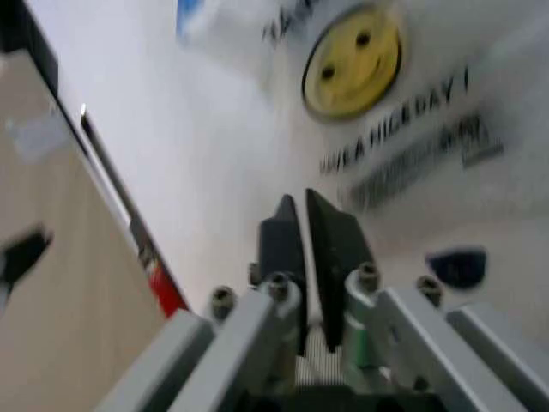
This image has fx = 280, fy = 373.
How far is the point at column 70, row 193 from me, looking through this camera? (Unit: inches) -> 77.2 in
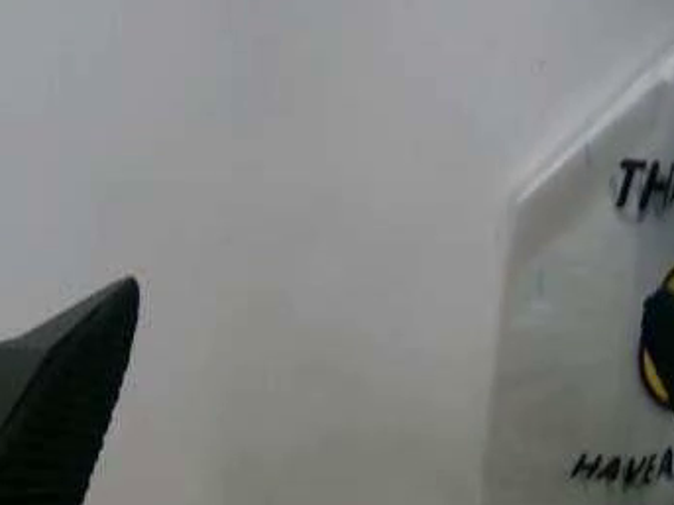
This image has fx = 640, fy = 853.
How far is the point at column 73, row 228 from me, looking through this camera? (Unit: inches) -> 15.8 in
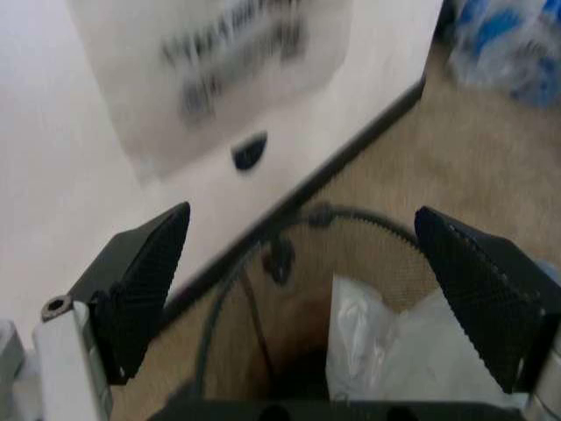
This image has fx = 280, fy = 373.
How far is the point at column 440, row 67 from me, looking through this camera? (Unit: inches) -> 32.3 in
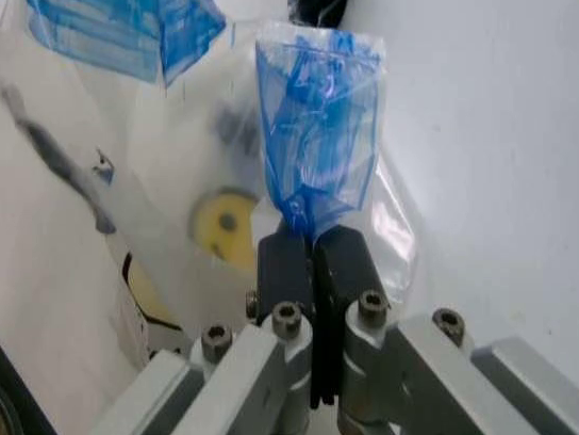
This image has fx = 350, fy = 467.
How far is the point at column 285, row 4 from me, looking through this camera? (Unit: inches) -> 13.3 in
